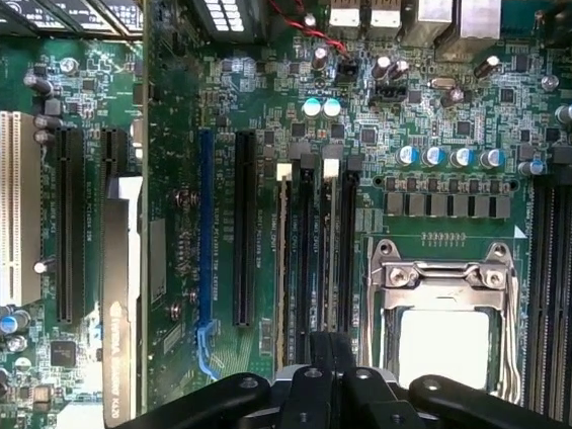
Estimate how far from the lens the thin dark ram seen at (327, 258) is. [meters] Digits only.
0.187
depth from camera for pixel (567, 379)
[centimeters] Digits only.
19.0
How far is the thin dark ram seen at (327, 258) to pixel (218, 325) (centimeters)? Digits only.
6.2
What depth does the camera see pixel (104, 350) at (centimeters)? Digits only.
12.2
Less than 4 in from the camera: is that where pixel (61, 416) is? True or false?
false
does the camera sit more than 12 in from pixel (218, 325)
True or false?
false
